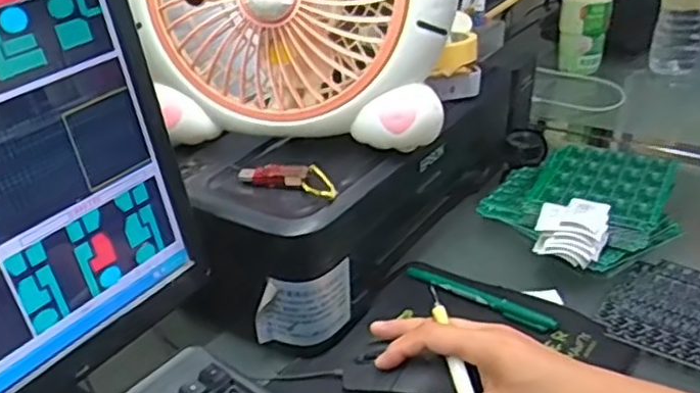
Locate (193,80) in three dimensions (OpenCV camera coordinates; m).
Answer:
(-0.125, -0.092, 0.549)

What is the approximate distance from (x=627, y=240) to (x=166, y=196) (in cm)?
38.6

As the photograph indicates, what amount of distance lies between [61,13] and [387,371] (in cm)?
31.0

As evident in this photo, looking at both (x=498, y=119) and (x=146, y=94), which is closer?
(x=146, y=94)

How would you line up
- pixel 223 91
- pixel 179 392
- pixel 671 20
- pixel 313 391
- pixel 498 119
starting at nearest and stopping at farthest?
1. pixel 179 392
2. pixel 313 391
3. pixel 223 91
4. pixel 498 119
5. pixel 671 20

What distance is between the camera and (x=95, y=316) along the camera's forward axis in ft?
1.408

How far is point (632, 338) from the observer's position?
0.533 meters

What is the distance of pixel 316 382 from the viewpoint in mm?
500

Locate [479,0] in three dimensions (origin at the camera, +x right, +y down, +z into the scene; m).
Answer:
(0.168, -0.255, 0.950)

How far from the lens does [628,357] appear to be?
0.527m

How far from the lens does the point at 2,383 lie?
1.250 ft

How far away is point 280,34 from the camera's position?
20.40 inches

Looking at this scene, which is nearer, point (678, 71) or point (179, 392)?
point (179, 392)

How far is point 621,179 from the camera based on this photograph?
66.7 cm

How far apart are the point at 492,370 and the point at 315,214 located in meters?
0.165

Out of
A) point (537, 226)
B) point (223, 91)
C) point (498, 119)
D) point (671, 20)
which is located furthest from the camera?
point (671, 20)

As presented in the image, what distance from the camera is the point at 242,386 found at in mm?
466

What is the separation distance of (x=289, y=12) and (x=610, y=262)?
33.4 centimetres

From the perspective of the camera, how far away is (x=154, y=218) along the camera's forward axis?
47.0 cm

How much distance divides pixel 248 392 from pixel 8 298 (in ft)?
0.558

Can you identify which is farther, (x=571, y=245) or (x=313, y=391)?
(x=571, y=245)

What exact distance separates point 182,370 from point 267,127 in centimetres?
21.2

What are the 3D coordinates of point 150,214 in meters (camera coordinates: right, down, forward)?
(-0.139, 0.013, 0.468)
